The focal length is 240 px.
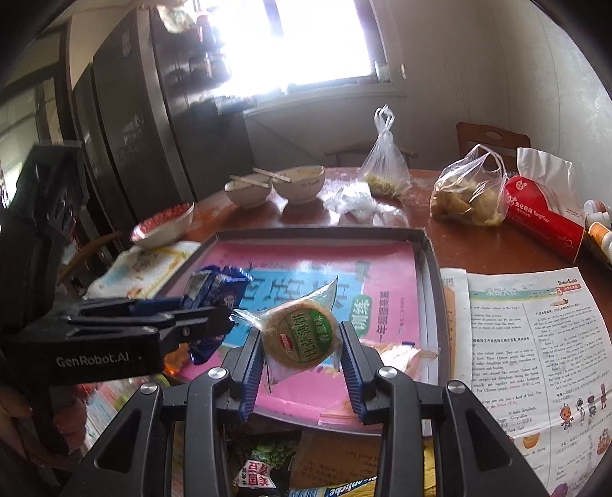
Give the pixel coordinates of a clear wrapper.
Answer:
(301, 337)

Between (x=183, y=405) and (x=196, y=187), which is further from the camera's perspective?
(x=196, y=187)

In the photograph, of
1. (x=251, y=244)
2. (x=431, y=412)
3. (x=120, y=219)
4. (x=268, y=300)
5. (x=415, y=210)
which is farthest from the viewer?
(x=120, y=219)

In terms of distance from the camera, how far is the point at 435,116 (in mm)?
874

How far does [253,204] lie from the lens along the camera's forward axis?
1.638 feet

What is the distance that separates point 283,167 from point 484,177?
1208mm

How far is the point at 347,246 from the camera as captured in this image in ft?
0.97

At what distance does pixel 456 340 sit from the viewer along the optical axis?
17.2 cm

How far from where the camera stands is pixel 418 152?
1.02 meters

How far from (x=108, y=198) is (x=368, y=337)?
1622 mm

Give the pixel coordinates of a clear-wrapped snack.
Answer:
[397, 355]

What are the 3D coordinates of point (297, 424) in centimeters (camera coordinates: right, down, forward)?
(-0.4, 9.3, 11.7)

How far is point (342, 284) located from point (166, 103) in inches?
39.15

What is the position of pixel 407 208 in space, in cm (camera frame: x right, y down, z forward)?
(18.9, -10.7, 38.8)

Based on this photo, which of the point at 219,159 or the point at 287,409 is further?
the point at 219,159

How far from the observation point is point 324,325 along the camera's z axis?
10.3 cm

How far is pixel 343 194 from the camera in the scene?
361 mm

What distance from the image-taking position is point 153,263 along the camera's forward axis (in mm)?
395

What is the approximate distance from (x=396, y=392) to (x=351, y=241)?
0.24 metres
